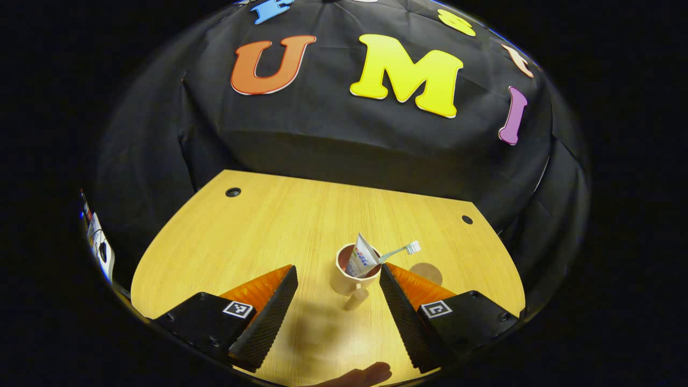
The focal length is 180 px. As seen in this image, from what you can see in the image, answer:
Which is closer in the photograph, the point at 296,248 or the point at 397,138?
the point at 296,248

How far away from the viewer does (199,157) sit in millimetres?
497

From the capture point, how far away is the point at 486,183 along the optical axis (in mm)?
517

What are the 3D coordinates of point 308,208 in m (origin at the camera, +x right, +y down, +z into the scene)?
(-0.090, 0.033, 0.451)

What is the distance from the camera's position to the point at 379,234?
407 mm

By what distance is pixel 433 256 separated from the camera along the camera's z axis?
0.361 metres

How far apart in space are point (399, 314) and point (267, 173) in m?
0.593

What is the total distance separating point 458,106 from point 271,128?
59.3cm

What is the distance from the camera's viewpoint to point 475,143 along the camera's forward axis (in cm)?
43.5

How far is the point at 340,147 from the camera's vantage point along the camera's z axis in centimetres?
49.5

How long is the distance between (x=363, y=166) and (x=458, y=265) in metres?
0.434

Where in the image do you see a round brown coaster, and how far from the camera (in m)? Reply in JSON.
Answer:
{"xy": [427, 273], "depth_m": 0.316}

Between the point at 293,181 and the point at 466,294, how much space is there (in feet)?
1.828

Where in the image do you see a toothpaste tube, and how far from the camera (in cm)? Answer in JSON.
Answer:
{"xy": [361, 258], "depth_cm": 19.8}

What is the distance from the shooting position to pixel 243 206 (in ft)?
1.362

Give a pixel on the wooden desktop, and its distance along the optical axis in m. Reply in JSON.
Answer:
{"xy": [269, 226], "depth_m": 0.375}

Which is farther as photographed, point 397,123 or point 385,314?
point 397,123

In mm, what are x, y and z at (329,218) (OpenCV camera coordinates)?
(-32, 59, 432)

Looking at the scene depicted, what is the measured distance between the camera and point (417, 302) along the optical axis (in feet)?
0.260

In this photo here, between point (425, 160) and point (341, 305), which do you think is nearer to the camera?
point (341, 305)

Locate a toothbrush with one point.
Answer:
(398, 251)

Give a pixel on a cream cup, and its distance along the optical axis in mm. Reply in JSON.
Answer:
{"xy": [348, 279], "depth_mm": 209}
